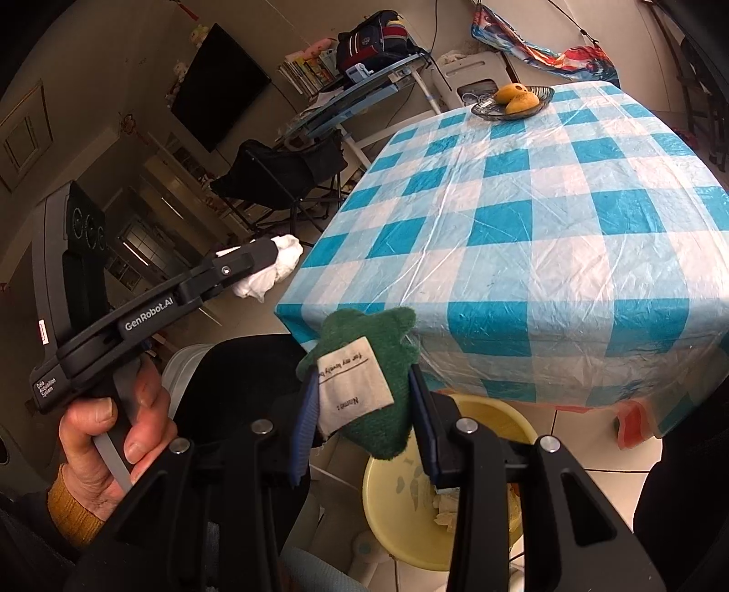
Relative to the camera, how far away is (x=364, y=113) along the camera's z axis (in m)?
1.418

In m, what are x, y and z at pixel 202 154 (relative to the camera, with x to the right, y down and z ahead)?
(-1.717, -1.622, 2.306)

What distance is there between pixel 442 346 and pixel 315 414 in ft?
0.446

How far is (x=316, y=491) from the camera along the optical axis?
0.566 metres

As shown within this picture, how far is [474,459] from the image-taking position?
0.198ft

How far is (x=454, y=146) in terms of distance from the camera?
343 mm

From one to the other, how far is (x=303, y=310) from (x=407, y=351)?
193 mm

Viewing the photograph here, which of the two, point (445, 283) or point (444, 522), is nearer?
point (445, 283)

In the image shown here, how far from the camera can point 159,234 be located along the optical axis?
3.925 m

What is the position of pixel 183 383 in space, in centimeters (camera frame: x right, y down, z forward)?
(-40.8, 17.6, 52.3)

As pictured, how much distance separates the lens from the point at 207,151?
7.368 feet

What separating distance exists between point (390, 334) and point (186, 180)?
13.677 feet

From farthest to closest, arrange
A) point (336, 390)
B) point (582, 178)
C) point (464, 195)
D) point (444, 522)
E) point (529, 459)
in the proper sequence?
point (444, 522), point (464, 195), point (582, 178), point (336, 390), point (529, 459)

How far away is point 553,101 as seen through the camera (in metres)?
0.271

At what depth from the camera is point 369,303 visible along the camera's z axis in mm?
232

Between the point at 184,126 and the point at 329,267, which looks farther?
the point at 184,126

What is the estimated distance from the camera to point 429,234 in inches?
9.68

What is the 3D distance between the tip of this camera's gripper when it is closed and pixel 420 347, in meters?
0.106

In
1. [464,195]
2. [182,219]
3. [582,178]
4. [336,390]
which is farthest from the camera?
[182,219]

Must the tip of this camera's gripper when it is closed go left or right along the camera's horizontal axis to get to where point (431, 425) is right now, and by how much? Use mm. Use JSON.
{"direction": "right", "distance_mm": 19}

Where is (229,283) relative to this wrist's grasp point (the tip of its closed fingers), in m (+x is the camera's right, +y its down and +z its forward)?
(-0.078, -0.049, 0.019)

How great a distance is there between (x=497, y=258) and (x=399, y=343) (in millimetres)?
113

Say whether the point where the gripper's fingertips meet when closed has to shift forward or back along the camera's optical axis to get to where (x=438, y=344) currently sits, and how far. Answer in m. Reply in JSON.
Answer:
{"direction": "forward", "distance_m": 0.080}

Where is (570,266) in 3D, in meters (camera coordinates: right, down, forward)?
(0.128, -0.024, 0.138)

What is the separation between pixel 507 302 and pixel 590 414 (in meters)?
0.442

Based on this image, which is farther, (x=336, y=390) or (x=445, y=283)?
(x=445, y=283)

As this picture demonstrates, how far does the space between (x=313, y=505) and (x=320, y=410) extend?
1.780 feet
